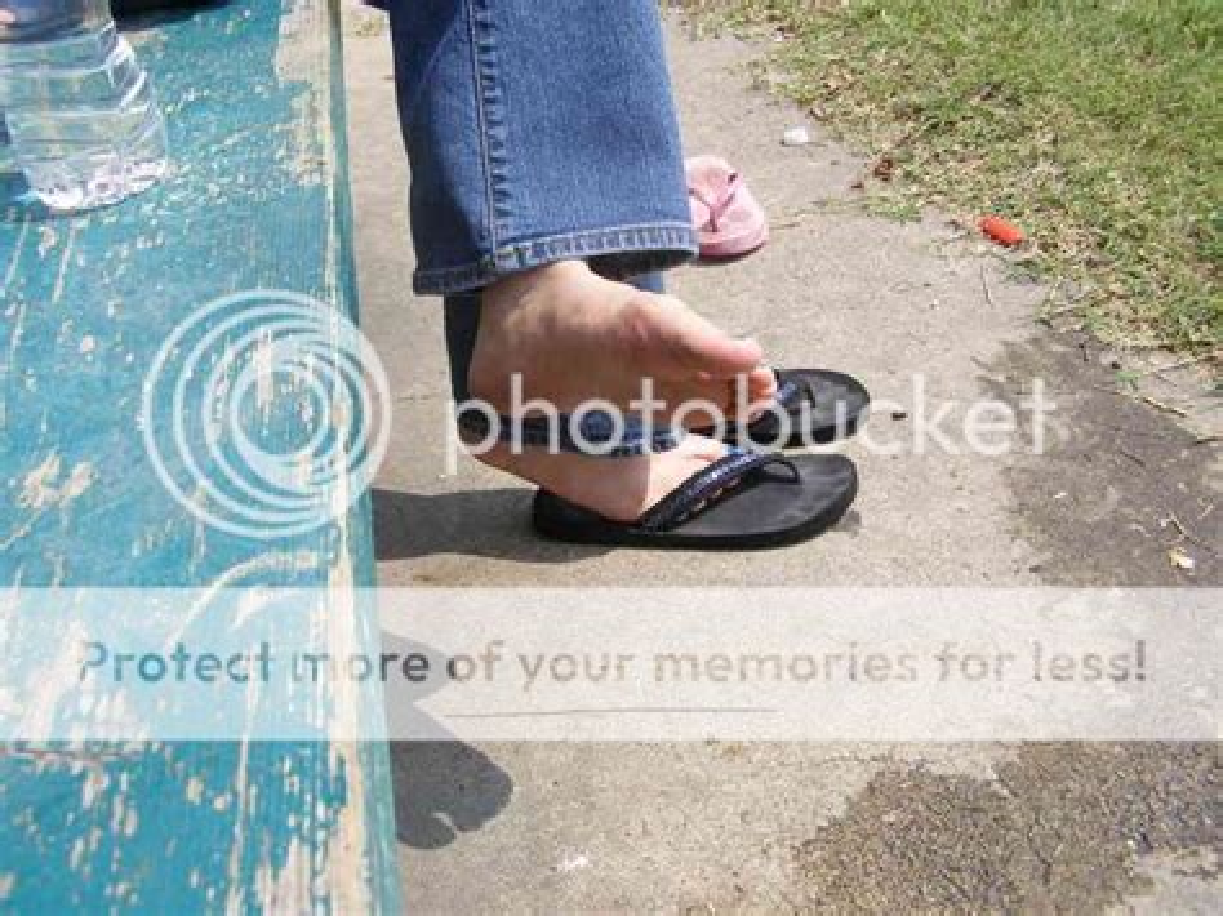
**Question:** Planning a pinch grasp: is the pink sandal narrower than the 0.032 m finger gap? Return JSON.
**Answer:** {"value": false}

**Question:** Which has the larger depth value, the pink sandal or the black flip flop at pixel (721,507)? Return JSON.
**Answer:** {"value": "pink sandal"}

